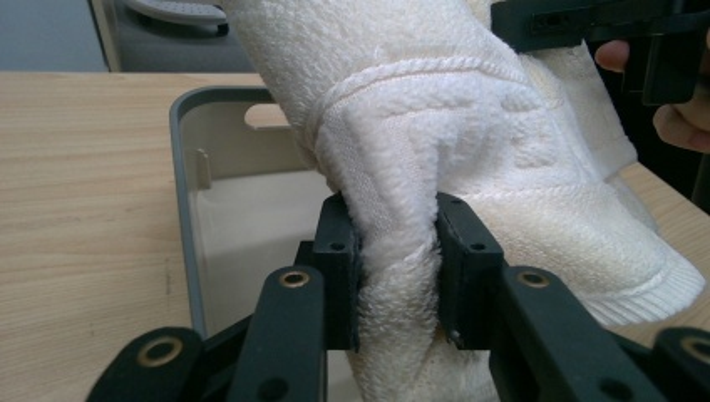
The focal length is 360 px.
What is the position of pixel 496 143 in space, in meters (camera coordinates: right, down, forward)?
(0.045, -0.018, 0.114)

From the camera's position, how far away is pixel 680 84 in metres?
0.16

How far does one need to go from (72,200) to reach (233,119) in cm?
13.6

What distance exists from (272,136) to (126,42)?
1550 mm

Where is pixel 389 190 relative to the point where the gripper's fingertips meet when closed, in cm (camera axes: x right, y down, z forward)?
(-0.2, -1.0, -2.7)

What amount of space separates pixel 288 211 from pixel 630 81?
249 millimetres

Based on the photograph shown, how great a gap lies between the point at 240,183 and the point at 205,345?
0.28 meters

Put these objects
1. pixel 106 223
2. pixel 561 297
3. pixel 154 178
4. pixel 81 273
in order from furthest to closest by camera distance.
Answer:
pixel 154 178
pixel 106 223
pixel 81 273
pixel 561 297

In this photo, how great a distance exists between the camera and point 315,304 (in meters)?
0.07

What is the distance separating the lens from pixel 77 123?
0.33 m

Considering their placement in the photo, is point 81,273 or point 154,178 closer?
point 81,273

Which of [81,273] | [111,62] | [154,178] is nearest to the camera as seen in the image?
[81,273]

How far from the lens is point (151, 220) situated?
281 mm

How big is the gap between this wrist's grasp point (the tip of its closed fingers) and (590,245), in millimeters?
65

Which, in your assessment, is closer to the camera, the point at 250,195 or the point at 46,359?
the point at 46,359

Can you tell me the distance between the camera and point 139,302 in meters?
0.24

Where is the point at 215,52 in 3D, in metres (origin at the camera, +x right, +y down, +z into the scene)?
(-0.608, -0.645, 1.570)

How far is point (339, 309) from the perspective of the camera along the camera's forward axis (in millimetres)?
79

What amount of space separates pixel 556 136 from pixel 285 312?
0.378 ft

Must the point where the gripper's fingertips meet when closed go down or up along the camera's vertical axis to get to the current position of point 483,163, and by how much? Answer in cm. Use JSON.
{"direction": "up", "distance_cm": 1.9}

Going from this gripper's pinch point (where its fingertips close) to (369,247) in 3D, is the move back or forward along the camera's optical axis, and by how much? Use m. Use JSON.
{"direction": "back", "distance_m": 0.025}

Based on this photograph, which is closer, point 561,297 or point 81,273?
point 561,297

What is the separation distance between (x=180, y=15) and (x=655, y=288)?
1861mm

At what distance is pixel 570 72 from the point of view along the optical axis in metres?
0.17

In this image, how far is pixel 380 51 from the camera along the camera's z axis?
0.09 meters

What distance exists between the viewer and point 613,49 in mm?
184

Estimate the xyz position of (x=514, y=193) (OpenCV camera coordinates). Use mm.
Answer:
(51, -3, 117)
